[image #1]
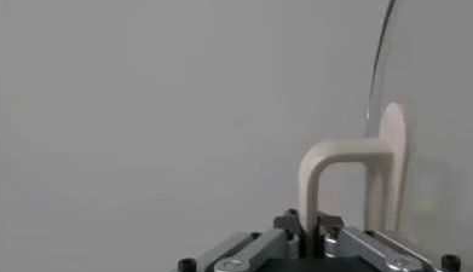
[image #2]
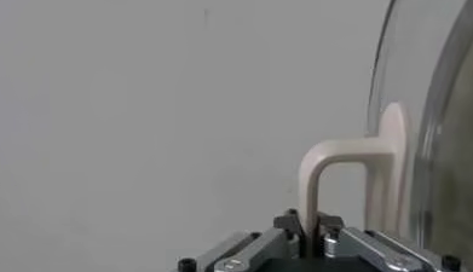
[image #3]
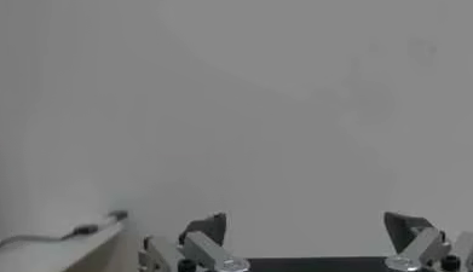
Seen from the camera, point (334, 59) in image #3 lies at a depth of 579 millimetres.
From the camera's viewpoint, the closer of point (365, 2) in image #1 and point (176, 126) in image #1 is point (365, 2) in image #1.
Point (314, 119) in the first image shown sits 590 millimetres from the camera.
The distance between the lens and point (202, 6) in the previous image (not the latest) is 526 millimetres.
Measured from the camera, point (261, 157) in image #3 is 625 millimetres away.
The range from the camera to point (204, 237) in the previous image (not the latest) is 578 millimetres.
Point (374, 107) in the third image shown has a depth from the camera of 575 millimetres.
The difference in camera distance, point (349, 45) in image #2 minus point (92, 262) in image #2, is -111 millimetres.
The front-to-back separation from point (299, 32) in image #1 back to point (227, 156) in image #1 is 95 millimetres.
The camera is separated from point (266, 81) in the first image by 591 millimetres.
